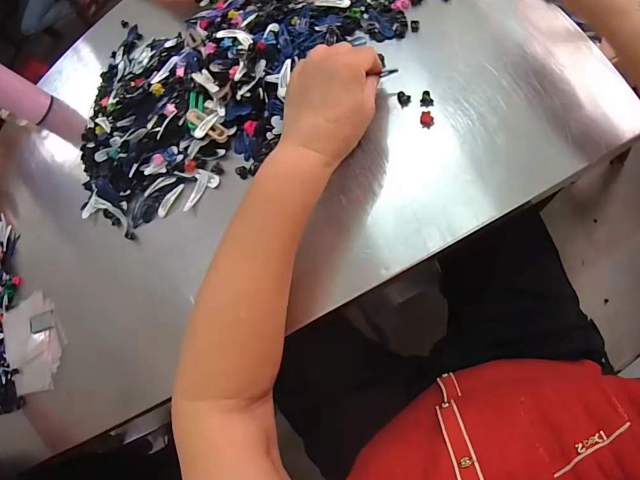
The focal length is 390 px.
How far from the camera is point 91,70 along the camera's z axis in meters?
0.56

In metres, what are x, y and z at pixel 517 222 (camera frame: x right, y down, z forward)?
(0.254, -0.025, 0.460)

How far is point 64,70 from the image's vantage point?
2.001 feet

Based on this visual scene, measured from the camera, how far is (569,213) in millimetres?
1055

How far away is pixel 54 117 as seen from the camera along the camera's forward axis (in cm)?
58.1

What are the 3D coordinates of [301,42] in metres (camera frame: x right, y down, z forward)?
(-0.027, -0.224, 0.404)

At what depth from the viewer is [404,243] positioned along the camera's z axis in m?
0.35

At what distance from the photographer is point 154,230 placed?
442 millimetres

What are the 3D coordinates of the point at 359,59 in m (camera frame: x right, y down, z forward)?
(0.030, -0.155, 0.308)

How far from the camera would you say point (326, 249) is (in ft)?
1.22

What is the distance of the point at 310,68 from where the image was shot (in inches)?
12.22

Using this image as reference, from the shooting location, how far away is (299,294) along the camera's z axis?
37.3cm
